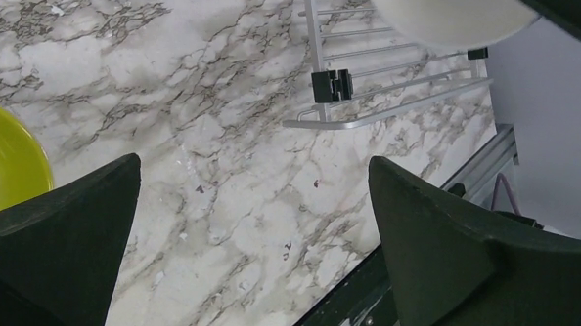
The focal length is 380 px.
Scanning the gripper left-to-right across the camera view, does it line up with the black clip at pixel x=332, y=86 before or after crossing where it is now?

after

If a tool sits on the right side of the black clip in the camera's view and pushes it sideways, will the black clip move away from the gripper?

no

